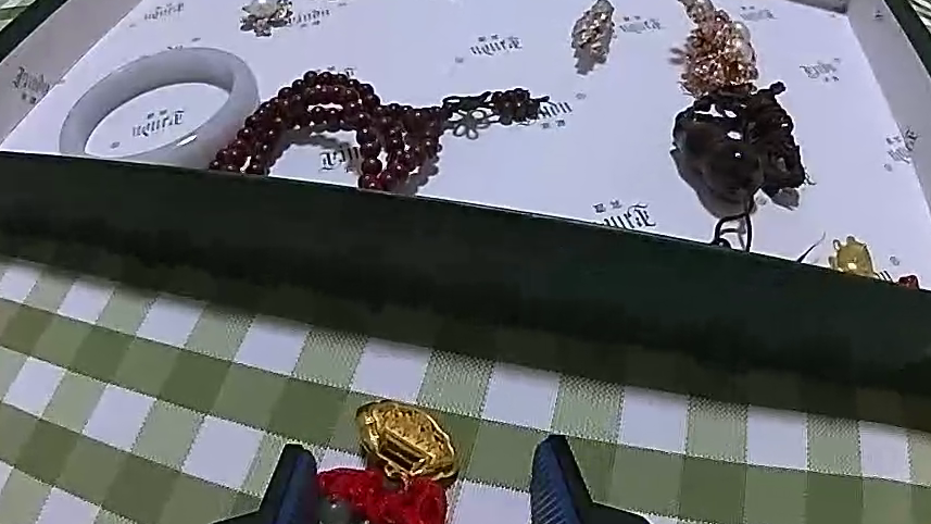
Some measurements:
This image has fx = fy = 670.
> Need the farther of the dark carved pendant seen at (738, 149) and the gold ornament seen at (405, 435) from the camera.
The dark carved pendant
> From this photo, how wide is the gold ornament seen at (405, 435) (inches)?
0.7 in
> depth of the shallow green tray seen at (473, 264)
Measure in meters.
0.136 m
